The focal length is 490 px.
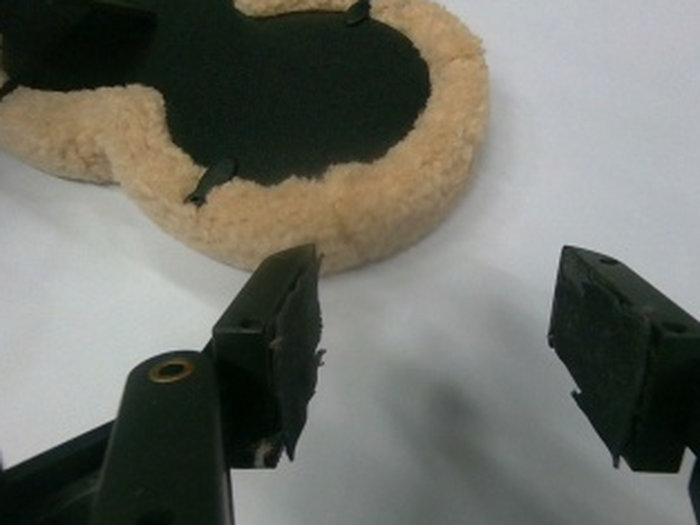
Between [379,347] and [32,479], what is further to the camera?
[379,347]

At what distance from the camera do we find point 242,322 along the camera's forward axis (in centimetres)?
7.3

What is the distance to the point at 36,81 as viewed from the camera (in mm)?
175

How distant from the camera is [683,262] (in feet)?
0.470

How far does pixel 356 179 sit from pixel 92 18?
0.451 feet

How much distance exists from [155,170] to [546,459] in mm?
135

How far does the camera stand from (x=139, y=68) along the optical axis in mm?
176

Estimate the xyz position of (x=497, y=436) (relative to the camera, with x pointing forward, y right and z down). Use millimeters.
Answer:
(123, 38, 45)

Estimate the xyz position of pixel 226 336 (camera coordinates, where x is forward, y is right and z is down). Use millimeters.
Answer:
(71, -17, 11)

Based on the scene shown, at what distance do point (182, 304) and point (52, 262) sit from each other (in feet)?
0.166

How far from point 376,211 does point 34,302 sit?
0.372 ft

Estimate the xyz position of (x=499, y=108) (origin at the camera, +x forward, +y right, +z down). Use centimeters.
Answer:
(18.7, 5.9, -6.1)

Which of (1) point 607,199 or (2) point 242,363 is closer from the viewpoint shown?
(2) point 242,363

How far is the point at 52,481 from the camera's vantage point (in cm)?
6.4

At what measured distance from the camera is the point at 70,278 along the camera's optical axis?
16.4 centimetres

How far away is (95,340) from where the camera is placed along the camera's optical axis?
0.151 m

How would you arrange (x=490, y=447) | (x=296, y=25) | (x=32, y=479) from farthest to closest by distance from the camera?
(x=296, y=25)
(x=490, y=447)
(x=32, y=479)

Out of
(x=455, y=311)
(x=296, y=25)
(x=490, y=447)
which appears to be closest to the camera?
(x=490, y=447)

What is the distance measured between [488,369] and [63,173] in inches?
6.21

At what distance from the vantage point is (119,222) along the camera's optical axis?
0.174m

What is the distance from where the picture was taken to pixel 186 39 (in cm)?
18.5

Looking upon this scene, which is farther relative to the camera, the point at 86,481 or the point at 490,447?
the point at 490,447

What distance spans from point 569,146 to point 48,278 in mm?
185
